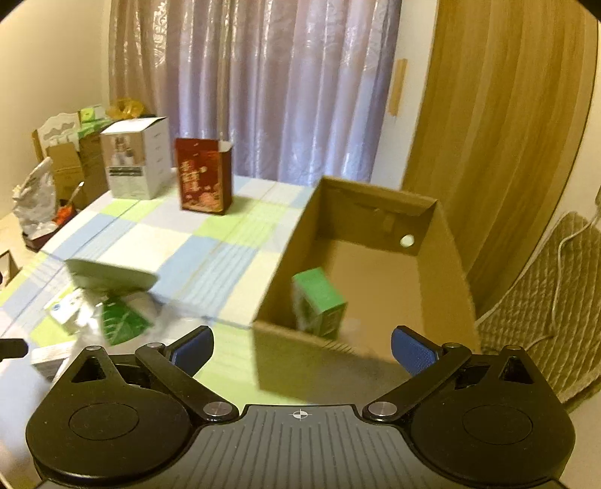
So how far is the spot at 197,117 from the spot at 400,309? (in metres)

1.5m

depth from camera for the spot at 223,91
(in metres)

1.3m

How far does the camera sit from the spot at 197,117? (in metres)

1.4m

